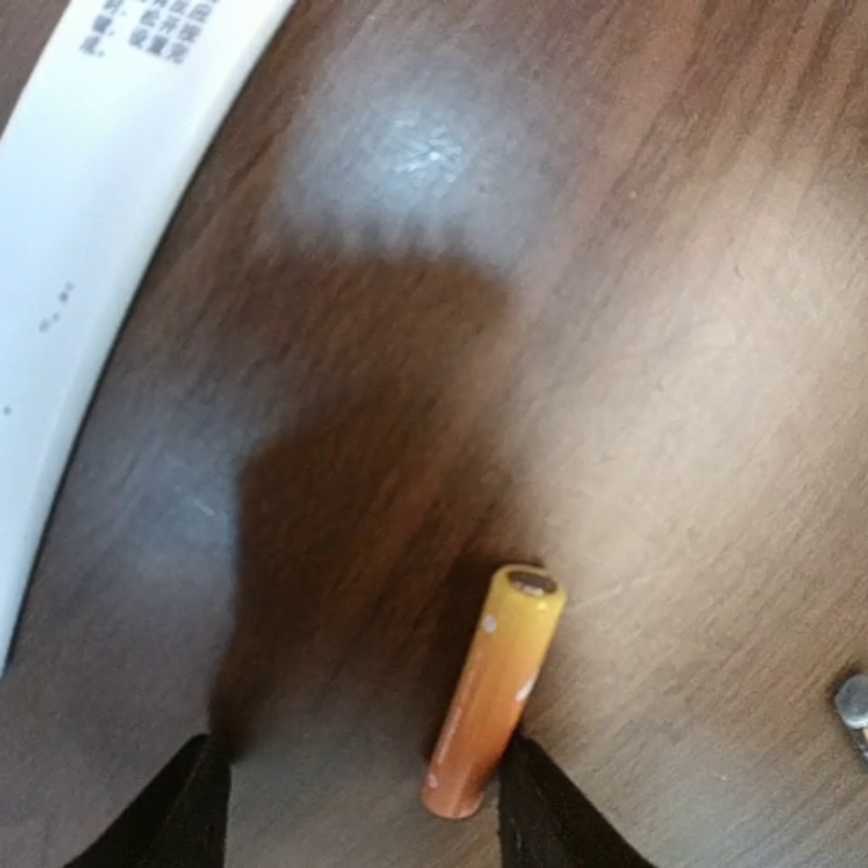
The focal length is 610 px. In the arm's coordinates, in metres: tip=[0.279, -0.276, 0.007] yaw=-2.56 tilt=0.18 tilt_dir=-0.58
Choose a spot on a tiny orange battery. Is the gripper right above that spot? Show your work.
Tiny orange battery: pixel (527, 601)
Spot straight below the gripper: (363, 762)
Error right in the image ≈ 0.022 m
Error up in the image ≈ 0.037 m
Image right, in the arm's axes = (cos(yaw), sin(yaw)) = (cos(-2.56), sin(-2.56)) = (-0.836, -0.549)
Image up, in the arm's axes = (-sin(yaw), cos(yaw)) = (0.549, -0.836)
Move = error right · image right + error up · image up = 0.022 · (-0.836, -0.549) + 0.037 · (0.549, -0.836) = (0.002, -0.043) m
New position = tip + move = (0.279, -0.276) + (0.002, -0.043) = (0.281, -0.319) m
Length of the move = √(0.002² + (-0.043)²) = 0.043 m
Lined up (within 0.02 m)? 0.043 ≥ 0.02, so no
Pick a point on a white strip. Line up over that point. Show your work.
White strip: pixel (132, 89)
Spot straight below the gripper: (363, 762)
Error right in the image ≈ -0.029 m
Error up in the image ≈ 0.103 m
Image right, in the arm's axes = (cos(yaw), sin(yaw)) = (cos(-2.56), sin(-2.56)) = (-0.836, -0.549)
Image up, in the arm's axes = (-sin(yaw), cos(yaw)) = (0.549, -0.836)
Move = error right · image right + error up · image up = -0.029 · (-0.836, -0.549) + 0.103 · (0.549, -0.836) = (0.081, -0.070) m
New position = tip + move = (0.279, -0.276) + (0.081, -0.070) = (0.360, -0.346) m
Length of the move = √(0.081² + (-0.070)²) = 0.107 m
Already lined up (within 0.02 m)? 0.107 ≥ 0.02, so no
